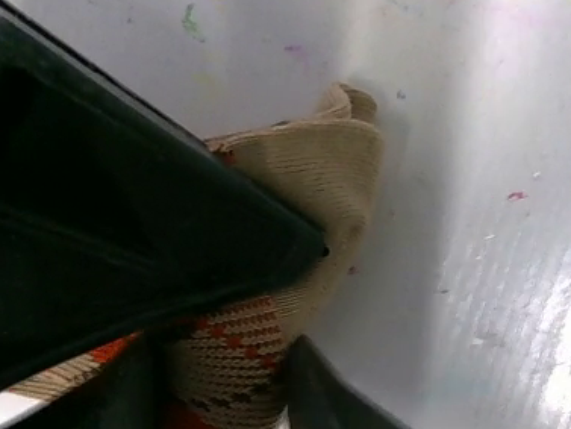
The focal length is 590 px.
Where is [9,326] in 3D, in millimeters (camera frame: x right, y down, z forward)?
(-48, 19, 98)

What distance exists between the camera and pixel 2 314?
9.6 cm

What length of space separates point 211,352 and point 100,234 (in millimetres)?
40

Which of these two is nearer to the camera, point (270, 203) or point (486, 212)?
point (270, 203)

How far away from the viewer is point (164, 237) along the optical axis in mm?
106

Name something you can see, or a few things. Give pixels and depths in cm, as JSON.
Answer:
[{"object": "roll", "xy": [221, 423], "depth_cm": 12.9}]

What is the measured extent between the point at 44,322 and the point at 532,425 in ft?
0.387

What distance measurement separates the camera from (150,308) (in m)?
0.112

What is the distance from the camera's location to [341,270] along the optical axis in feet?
0.457

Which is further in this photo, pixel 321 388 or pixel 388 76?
pixel 388 76

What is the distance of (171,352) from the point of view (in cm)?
12.7

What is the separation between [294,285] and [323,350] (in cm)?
3.8

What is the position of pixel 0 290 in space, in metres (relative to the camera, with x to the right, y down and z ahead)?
(-0.047, 0.012, 0.094)

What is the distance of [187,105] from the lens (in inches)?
6.48

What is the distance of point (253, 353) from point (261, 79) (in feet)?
0.237

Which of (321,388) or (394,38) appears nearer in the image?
(321,388)

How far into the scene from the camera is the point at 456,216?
5.80 inches

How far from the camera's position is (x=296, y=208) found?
124mm
